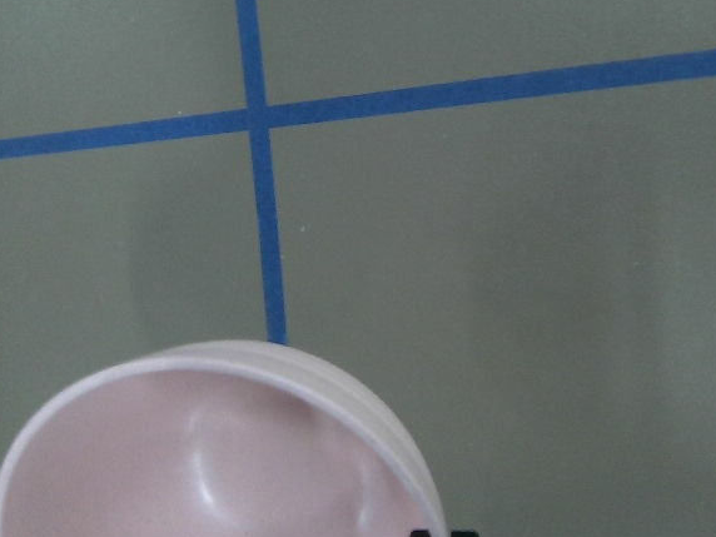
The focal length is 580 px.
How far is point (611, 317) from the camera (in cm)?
23.4
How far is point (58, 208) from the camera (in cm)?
29.1
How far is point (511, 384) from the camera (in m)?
0.245
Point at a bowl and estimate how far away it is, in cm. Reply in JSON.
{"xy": [224, 446], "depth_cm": 19.3}
